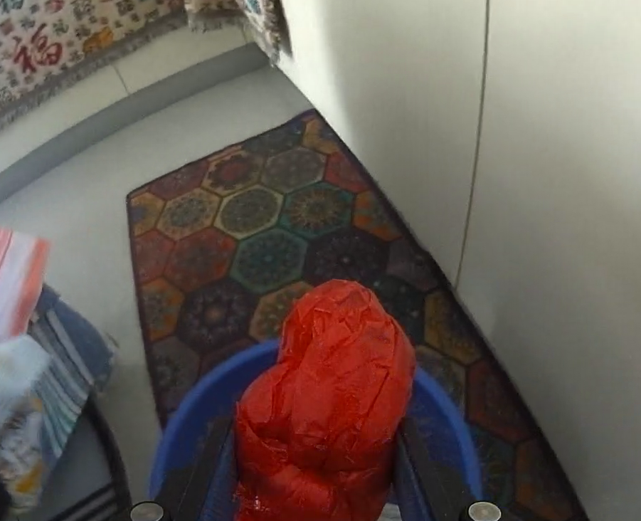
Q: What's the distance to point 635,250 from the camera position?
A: 22.8 cm
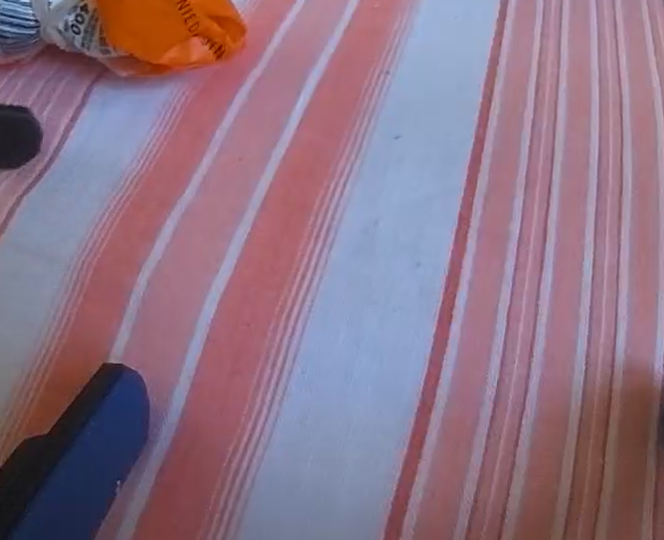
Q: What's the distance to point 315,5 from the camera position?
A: 17.4 cm
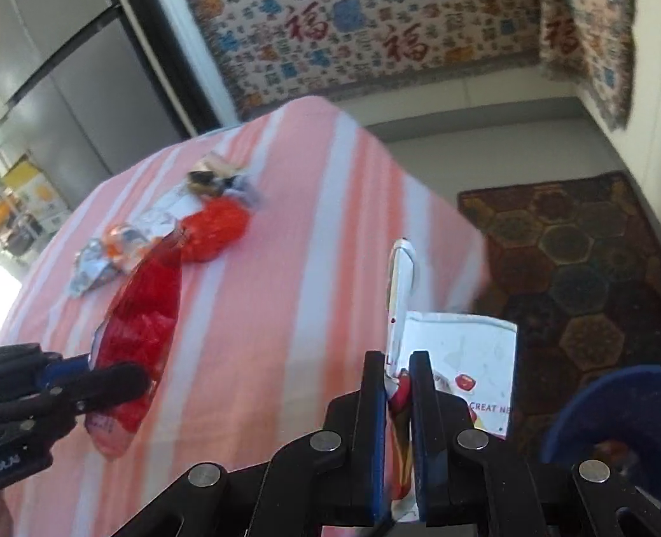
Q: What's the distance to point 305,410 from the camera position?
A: 22.7 cm
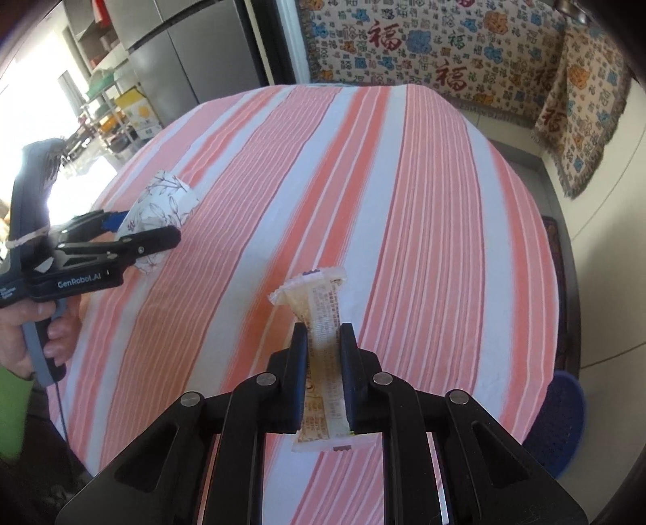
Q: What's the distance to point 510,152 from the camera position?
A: 74.2 cm
